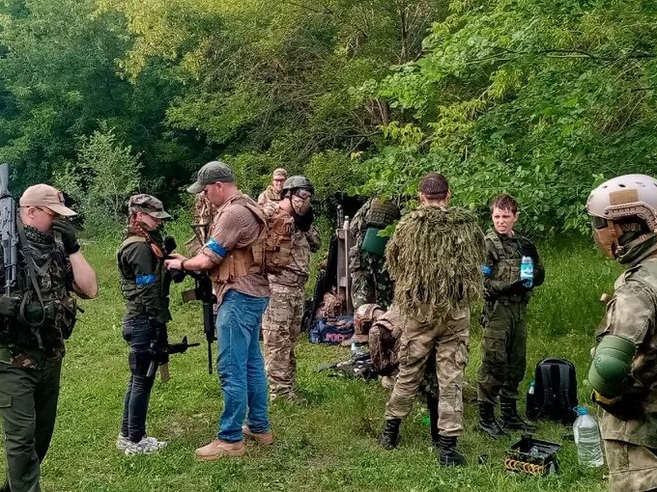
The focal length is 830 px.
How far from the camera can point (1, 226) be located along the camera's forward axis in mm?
4672

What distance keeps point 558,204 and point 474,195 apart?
2.46ft

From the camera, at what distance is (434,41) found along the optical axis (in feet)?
26.7

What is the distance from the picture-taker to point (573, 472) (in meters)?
5.71

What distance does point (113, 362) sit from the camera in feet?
31.5

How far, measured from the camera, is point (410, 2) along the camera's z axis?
44.7ft

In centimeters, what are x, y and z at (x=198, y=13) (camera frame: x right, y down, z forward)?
(-265, -476, 1702)

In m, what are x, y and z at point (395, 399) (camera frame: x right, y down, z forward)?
(0.50, 1.15, 6.23)

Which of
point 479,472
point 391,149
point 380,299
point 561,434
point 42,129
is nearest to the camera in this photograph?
point 479,472

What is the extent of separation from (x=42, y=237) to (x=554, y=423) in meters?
4.52

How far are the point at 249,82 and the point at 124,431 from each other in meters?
10.7

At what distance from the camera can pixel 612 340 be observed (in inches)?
127

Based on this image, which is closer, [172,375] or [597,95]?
[597,95]

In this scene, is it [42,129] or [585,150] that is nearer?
[585,150]

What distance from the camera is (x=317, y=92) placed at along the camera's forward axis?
1538cm

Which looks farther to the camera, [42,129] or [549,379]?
[42,129]

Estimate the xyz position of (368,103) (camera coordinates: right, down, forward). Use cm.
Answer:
(72, -255, 1491)

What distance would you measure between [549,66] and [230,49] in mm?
10523

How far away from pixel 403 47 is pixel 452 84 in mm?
1381

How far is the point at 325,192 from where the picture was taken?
1445cm

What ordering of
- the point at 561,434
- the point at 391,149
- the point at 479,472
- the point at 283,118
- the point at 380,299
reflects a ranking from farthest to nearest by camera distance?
the point at 283,118 → the point at 380,299 → the point at 391,149 → the point at 561,434 → the point at 479,472

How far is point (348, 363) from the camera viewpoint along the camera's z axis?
870 centimetres

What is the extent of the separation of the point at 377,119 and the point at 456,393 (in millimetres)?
9305
